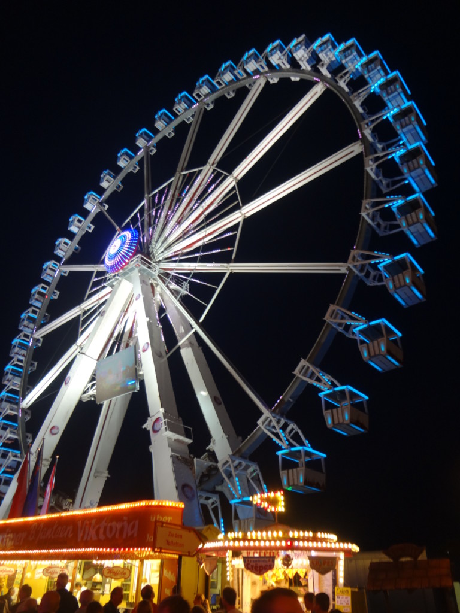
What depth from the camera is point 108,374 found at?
594 inches

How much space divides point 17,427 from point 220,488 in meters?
11.0

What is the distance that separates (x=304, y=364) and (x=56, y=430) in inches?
361

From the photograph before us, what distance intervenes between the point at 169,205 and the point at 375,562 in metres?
14.0

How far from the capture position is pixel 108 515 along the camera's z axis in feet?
33.9

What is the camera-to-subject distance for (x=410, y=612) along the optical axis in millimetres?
13016

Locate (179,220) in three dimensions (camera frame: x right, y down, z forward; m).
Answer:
(-1.97, -3.35, 18.33)

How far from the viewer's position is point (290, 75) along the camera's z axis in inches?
636

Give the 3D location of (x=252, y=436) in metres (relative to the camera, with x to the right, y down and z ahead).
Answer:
(0.66, 3.85, 13.88)

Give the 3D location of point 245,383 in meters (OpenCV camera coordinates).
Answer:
(0.48, 2.31, 14.10)

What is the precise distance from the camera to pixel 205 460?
15.3m

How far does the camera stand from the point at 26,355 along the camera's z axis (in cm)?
2203

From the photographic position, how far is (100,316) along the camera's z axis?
18297 mm

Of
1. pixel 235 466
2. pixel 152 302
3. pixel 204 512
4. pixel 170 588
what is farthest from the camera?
pixel 204 512

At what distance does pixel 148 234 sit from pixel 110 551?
1174cm

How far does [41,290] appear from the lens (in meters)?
23.3

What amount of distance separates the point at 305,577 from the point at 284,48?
1615 cm

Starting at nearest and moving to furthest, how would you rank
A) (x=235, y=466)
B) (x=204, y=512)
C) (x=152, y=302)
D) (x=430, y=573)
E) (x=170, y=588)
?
1. (x=170, y=588)
2. (x=430, y=573)
3. (x=235, y=466)
4. (x=152, y=302)
5. (x=204, y=512)

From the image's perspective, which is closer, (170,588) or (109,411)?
(170,588)

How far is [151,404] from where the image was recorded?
44.3 ft

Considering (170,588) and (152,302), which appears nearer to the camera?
(170,588)

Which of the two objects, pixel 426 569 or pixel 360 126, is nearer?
pixel 426 569

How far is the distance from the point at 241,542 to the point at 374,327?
253 inches
